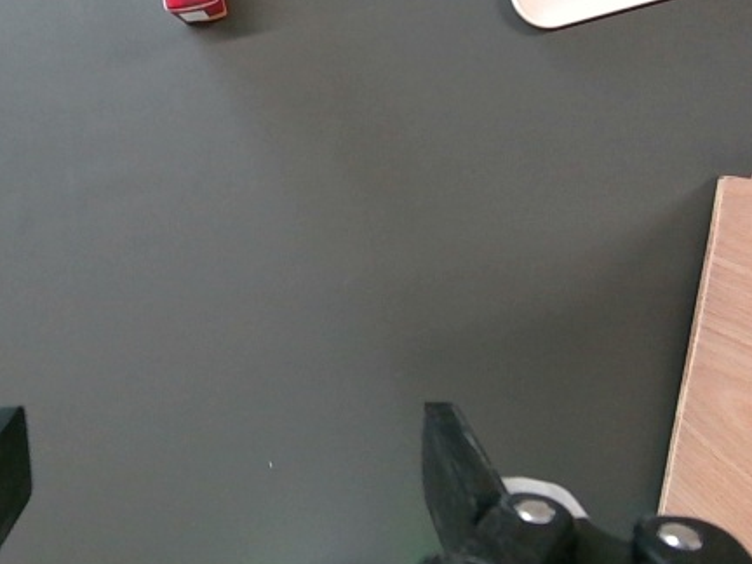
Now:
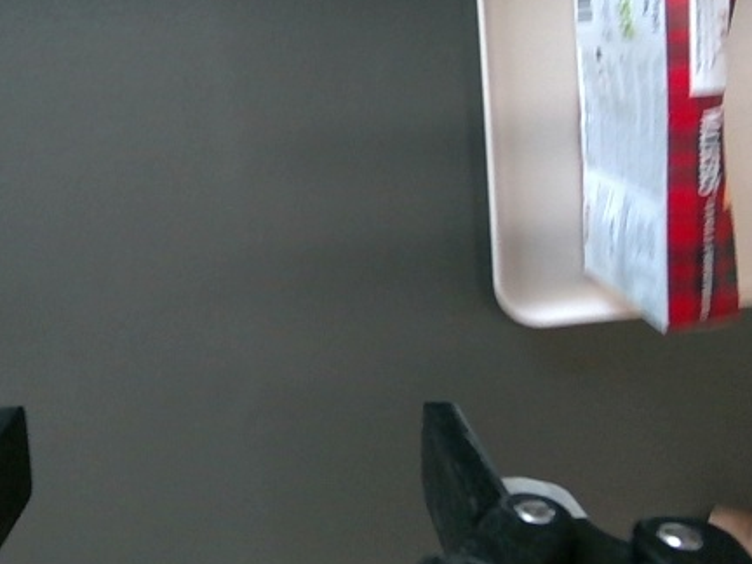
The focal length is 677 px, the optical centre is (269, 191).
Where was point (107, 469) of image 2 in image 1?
[224, 210]
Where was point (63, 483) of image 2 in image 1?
[190, 228]
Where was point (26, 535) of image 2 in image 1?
[165, 280]
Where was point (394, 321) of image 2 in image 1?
[437, 48]
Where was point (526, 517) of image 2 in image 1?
on the gripper
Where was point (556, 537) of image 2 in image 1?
on the gripper
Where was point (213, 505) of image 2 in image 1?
[314, 230]
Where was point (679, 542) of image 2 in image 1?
on the gripper
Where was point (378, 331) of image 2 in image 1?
[426, 58]
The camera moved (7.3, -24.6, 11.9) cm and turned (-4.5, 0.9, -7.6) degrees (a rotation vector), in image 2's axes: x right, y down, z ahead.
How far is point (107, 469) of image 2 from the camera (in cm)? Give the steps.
Same point in image 1: (224, 210)
Lens distortion: small
With the camera's turn undone = (224, 210) rotated by (4.5, -0.9, 7.6) degrees = (215, 150)
Shift in y = 150 − 469 = -319 px
Pixels from centre = 150 − 191 = -41 px
Depth = (focal length × move down − pixels from centre × move ahead) / shift = (677 × (-24.6) − (-41) × 11.9) / (-319) = (-16654.2 − (-487.9)) / (-319) = -16166.3 / (-319) = 50.7 cm
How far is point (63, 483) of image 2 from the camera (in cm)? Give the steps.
Same point in image 1: (190, 228)
Lens distortion: small
With the camera's turn undone = (190, 228) rotated by (4.5, -0.9, 7.6) degrees = (179, 163)
Shift in y = 163 − 483 = -320 px
Pixels from centre = 163 − 191 = -28 px
Depth = (focal length × move down − pixels from centre × move ahead) / shift = (677 × (-24.6) − (-28) × 11.9) / (-320) = (-16654.2 − (-333.2)) / (-320) = -16321 / (-320) = 51.0 cm
